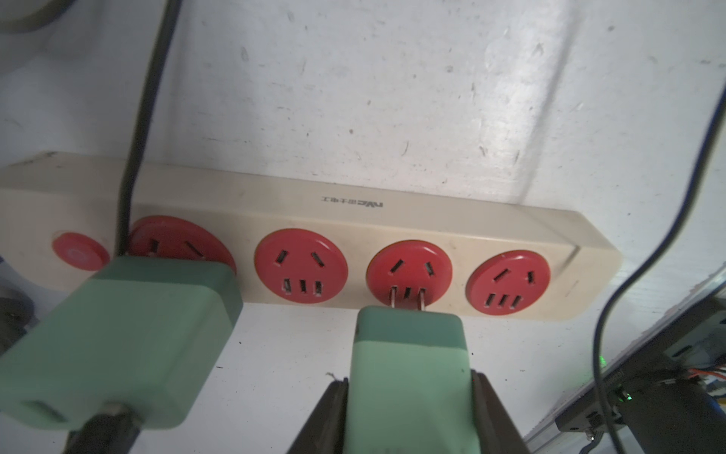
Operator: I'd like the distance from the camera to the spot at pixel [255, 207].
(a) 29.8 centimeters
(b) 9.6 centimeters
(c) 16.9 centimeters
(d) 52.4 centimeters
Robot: b
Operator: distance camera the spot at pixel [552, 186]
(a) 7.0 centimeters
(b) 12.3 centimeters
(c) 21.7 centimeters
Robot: b
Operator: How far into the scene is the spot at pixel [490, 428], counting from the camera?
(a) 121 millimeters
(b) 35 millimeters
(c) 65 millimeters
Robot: c
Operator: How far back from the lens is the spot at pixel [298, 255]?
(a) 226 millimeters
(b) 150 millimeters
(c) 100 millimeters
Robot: c
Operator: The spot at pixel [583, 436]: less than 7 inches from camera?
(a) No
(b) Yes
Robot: a
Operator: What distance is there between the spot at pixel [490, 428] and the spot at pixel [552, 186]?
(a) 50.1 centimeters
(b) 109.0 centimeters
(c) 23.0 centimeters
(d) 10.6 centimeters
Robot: d
